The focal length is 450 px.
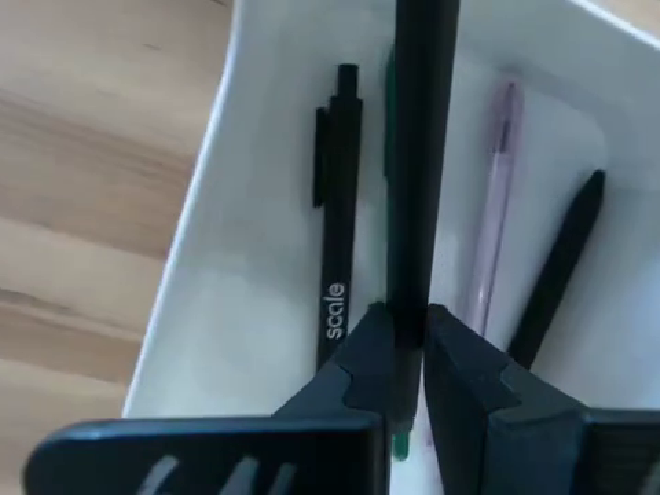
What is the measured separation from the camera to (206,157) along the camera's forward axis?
141mm

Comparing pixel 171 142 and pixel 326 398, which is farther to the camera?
pixel 171 142

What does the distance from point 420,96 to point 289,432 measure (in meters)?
0.067

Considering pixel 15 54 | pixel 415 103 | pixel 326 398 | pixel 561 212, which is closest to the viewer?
pixel 326 398

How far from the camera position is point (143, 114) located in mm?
137

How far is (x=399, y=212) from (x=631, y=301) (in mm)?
118

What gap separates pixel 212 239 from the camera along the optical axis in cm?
14.7

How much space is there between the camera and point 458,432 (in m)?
0.069

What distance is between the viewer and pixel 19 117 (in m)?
0.134

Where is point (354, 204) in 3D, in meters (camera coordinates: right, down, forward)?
(0.008, -0.014, 0.146)

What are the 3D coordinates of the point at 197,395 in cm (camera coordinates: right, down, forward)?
(-4.5, 5.1, 15.7)

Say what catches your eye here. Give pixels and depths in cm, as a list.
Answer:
- pink pen [491, 206]: 14.9 cm
- dark pen [418, 138]: 8.6 cm
- black pen [332, 206]: 14.5 cm

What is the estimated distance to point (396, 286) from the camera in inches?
3.95

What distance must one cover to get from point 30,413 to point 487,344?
5.84 inches

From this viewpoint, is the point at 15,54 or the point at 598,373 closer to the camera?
the point at 15,54

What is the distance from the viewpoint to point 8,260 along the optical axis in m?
0.141

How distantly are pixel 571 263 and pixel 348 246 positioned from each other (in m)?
0.082

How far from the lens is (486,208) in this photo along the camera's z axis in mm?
149
